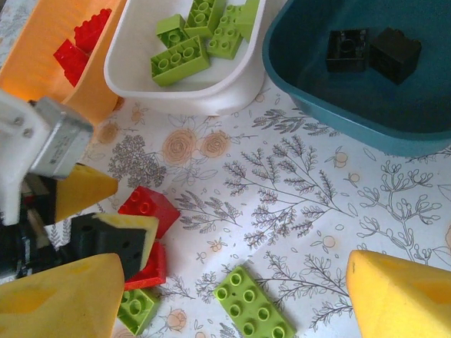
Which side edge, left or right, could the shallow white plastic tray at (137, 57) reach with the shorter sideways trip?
Left
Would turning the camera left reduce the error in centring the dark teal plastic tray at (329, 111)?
No
